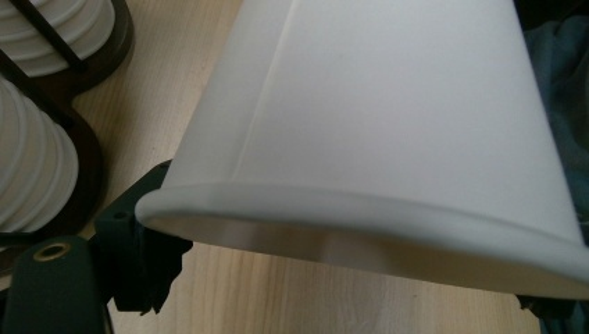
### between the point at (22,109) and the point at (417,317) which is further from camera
the point at (417,317)

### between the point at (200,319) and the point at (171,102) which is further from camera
the point at (171,102)

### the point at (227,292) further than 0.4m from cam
no

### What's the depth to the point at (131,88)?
0.198m

